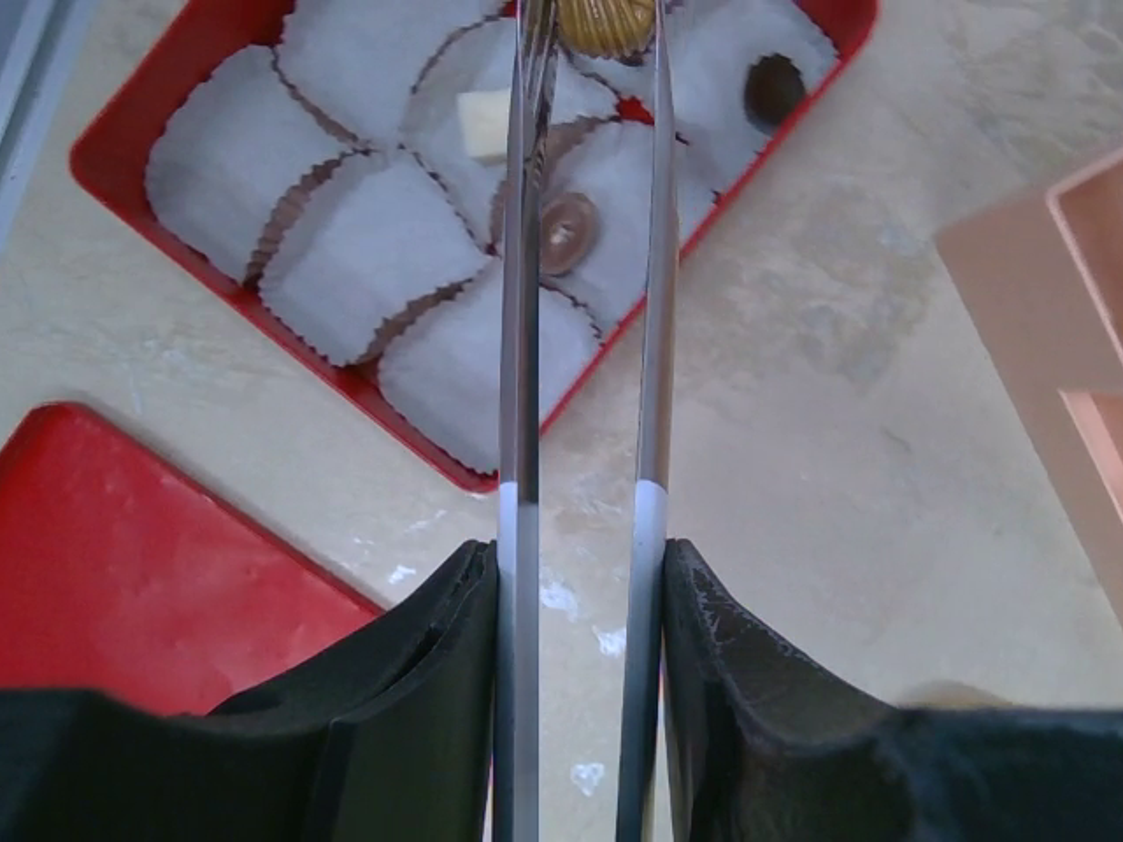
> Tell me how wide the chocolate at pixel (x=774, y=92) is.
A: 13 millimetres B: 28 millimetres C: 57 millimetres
B
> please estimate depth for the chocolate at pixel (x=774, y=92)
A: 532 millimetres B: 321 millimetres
B
